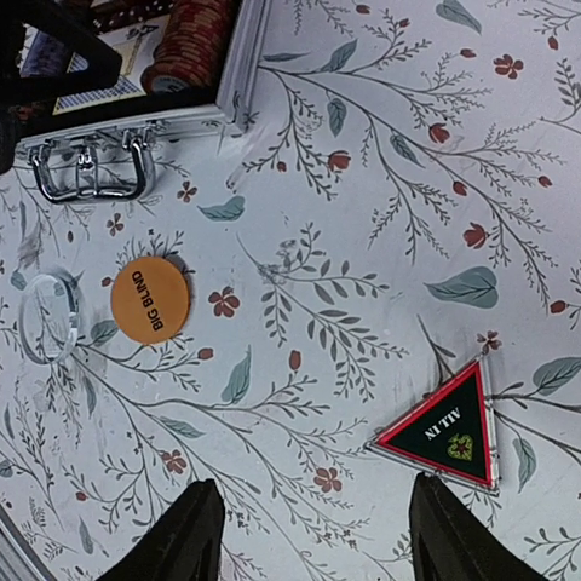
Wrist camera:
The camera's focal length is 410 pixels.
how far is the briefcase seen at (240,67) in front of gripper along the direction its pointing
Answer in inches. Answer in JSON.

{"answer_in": 6.6}

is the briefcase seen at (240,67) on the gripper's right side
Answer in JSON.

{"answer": false}

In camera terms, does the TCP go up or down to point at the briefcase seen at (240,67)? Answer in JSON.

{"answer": "up"}

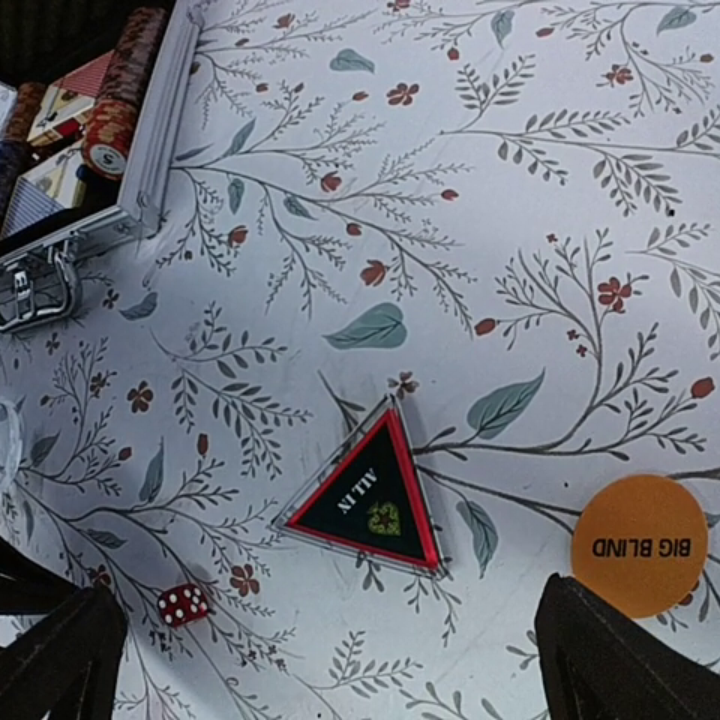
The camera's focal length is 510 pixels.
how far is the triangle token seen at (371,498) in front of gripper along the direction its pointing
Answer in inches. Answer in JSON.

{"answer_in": 3.1}

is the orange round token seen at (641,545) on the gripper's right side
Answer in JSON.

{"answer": true}

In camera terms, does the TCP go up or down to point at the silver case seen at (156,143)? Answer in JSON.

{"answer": "up"}

